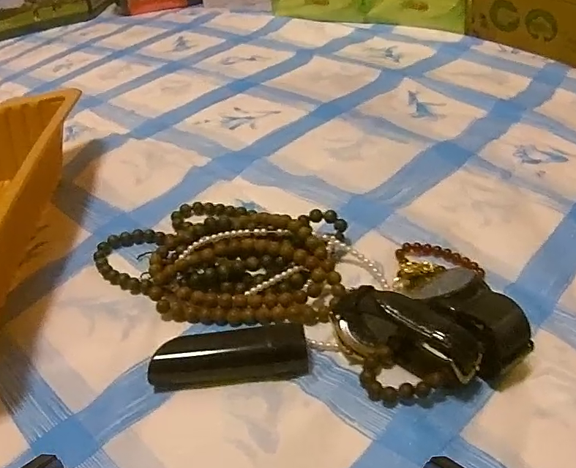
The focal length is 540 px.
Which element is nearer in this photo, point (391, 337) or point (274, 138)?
point (391, 337)

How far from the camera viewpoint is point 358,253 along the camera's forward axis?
12.32 inches

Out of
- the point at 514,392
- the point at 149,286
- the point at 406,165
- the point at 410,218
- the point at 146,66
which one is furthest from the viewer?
the point at 146,66

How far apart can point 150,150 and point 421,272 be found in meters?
0.254

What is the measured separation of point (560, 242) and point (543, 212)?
31mm

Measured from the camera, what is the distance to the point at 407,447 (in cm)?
21.8

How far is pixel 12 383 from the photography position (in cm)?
25.7

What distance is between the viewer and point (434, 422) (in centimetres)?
22.8

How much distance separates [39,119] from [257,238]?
22.6 centimetres

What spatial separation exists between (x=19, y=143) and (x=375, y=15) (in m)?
0.476

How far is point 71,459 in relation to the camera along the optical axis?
0.722 feet

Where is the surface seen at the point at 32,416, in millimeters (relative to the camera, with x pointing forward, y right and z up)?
(240, -127, -88)

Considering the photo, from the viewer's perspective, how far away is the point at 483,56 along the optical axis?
1.899ft

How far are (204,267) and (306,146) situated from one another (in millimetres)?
163

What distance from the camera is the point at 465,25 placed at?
0.636 meters

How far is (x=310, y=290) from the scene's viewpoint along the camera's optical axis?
0.946 ft

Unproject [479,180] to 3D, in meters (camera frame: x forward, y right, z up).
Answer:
(0.378, 0.137, 0.042)

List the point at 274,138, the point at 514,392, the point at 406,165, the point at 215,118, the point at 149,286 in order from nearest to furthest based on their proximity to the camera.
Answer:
the point at 514,392 → the point at 149,286 → the point at 406,165 → the point at 274,138 → the point at 215,118

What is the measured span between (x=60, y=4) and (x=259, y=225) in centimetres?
77.9

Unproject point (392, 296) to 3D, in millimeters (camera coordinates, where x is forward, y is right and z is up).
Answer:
(255, 50, -29)

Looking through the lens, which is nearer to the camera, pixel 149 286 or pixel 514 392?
pixel 514 392

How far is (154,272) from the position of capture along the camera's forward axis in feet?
0.996
